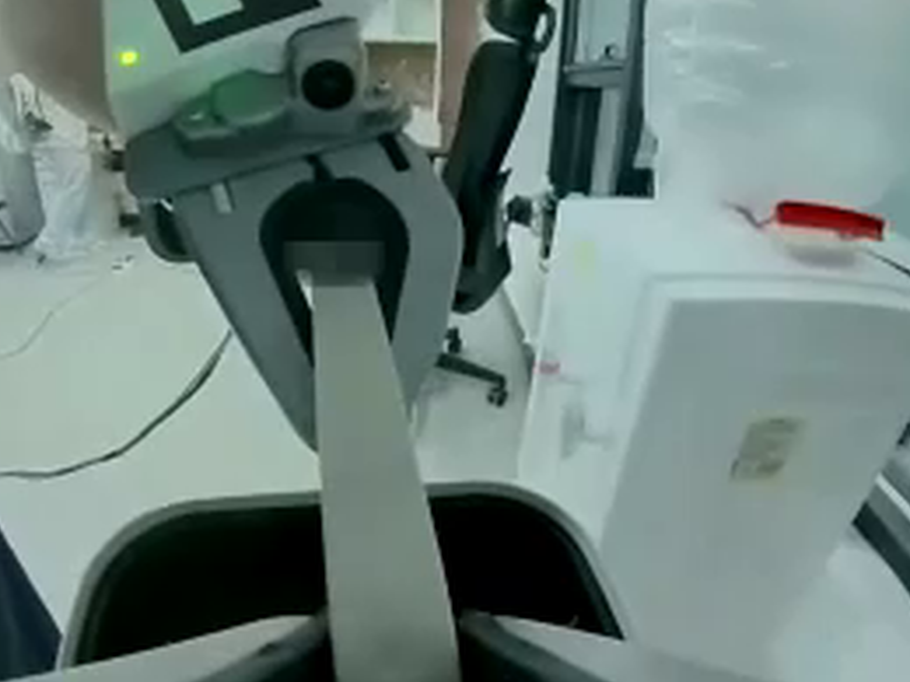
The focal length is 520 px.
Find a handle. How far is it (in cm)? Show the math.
Location: (376, 617)
Edges: (326, 576), (441, 565)
Size in the image = √((441 - 326)² + (576 - 565)²) = 116 px
Actual size ≈ 2.4 cm
Depth = focal length × actual size / size in the image = 520 × 2.4 / 116 = 10.8 cm
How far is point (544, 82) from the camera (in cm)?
234.0
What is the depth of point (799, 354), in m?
0.34
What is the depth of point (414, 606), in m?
0.10
